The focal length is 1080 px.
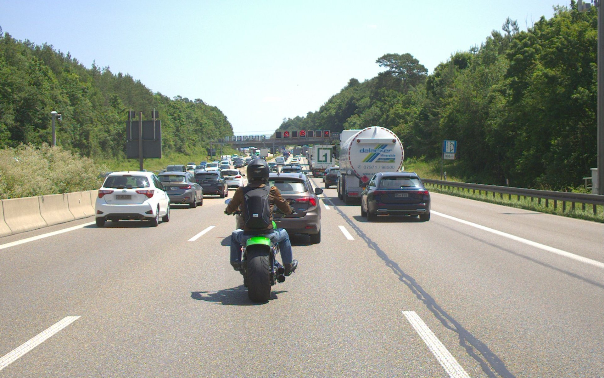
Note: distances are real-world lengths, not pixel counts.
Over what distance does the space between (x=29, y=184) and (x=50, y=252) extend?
10.1 meters

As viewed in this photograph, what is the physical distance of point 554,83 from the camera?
67946mm

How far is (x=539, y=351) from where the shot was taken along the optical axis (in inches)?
360

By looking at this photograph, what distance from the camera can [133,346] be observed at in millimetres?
9392

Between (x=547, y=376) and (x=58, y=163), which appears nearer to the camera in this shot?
(x=547, y=376)

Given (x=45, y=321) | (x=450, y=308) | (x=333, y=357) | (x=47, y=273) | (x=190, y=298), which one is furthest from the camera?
(x=47, y=273)

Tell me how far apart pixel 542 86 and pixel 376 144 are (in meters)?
26.3

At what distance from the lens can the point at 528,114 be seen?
3092 inches

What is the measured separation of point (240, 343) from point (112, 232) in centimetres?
1699

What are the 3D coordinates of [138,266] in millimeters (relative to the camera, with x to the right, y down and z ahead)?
(-2561, 1274, 17095)

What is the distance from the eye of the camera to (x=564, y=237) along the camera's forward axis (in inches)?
969

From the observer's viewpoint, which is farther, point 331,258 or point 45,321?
point 331,258

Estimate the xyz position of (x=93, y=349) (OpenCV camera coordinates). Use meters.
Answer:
(-1.76, 1.39, 9.18)

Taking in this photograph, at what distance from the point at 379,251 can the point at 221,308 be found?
858cm

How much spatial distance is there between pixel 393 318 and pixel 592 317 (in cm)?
214

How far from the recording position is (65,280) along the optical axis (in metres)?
14.9

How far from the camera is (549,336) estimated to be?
10.1 metres

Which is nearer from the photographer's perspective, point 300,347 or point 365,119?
point 300,347

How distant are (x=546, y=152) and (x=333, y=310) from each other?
59.4 meters

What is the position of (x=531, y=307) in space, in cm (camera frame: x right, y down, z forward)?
(262, 137, 1219)

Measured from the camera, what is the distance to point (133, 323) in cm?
1063

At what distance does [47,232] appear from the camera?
26.0 m

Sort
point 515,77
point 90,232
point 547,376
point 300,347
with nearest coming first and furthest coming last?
1. point 547,376
2. point 300,347
3. point 90,232
4. point 515,77
